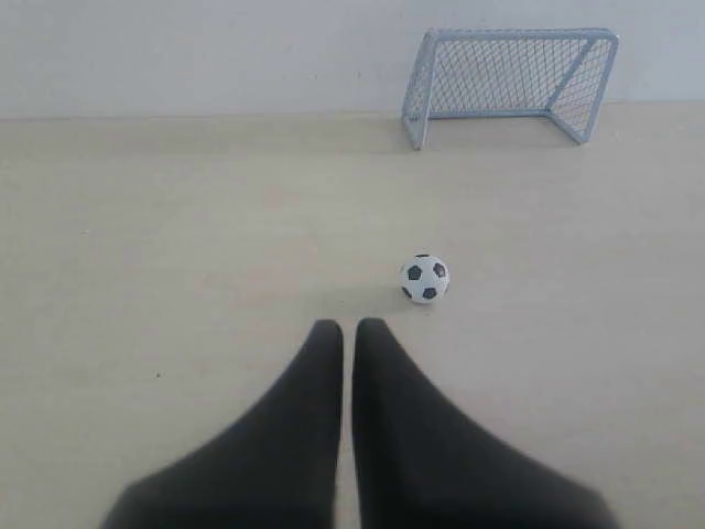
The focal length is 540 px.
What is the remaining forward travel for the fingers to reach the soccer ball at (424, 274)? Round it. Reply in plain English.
The approach-axis offset between the TCP and the soccer ball at (424, 274) is 9 in.

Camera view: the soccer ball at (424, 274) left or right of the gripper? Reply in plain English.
The soccer ball at (424, 274) is positioned to the gripper's right.

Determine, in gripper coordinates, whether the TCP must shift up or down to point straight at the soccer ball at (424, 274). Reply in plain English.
For pointing at the soccer ball at (424, 274), the required vertical shift in the gripper's own frame is down.

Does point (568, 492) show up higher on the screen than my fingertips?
No.

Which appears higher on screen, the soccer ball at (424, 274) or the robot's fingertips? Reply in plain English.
The soccer ball at (424, 274) is higher in the camera image.

